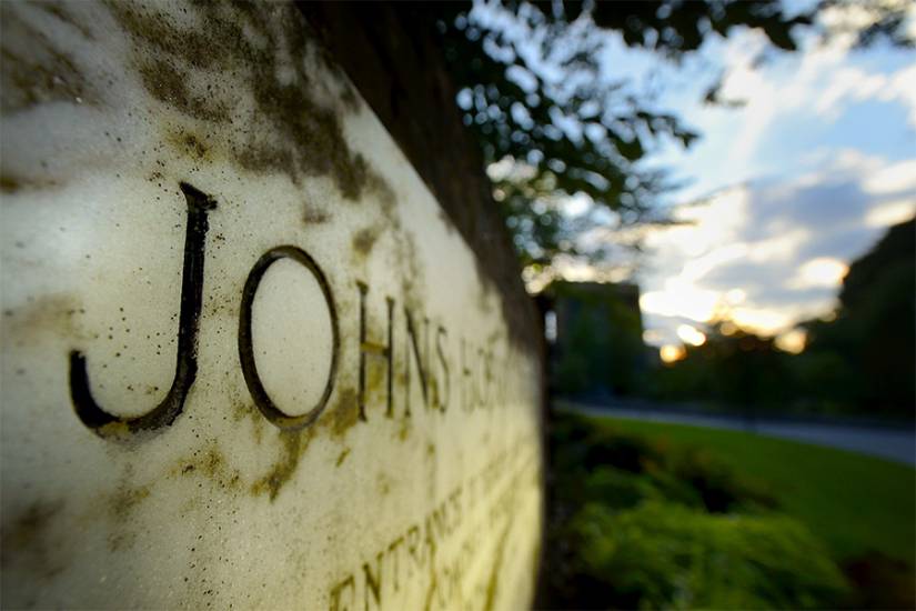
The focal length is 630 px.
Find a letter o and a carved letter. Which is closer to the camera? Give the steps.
Letter o: pixel (250, 350), depth: about 37.4 cm
Carved letter: pixel (183, 338), depth: about 32.6 cm
Compare the depths: 32.6 < 37.4
Closer to the camera: carved letter
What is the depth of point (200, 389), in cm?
33.3
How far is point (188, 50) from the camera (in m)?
0.34
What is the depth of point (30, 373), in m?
0.25
